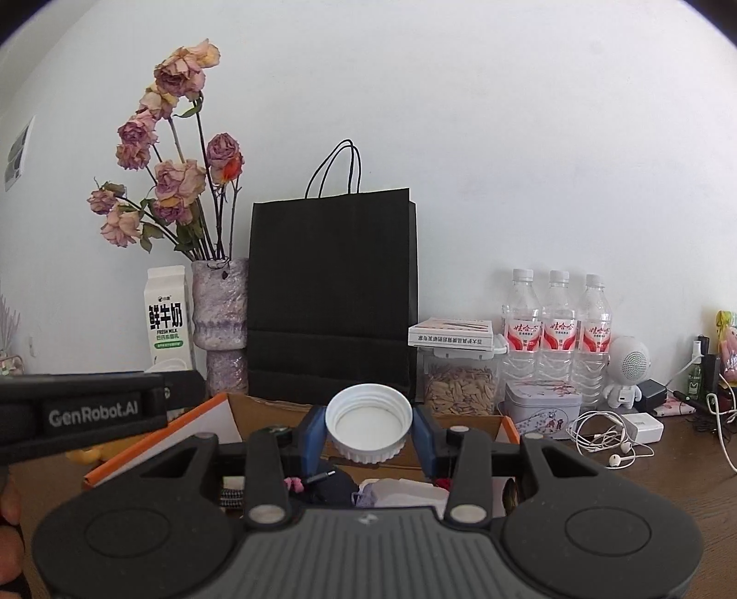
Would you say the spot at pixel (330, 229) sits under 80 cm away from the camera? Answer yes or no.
yes
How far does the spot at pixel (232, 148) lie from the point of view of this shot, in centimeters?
39.6 cm
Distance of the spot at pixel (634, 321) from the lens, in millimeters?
466 mm
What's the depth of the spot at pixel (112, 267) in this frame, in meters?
0.709 m
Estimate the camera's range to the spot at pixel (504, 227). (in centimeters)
49.9 cm
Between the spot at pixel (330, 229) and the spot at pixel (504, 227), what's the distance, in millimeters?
273 mm
